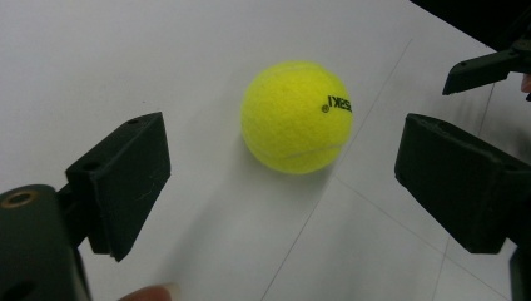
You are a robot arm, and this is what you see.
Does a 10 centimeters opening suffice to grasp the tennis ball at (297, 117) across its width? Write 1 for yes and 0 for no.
1
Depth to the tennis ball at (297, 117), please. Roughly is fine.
That's 13 centimeters.
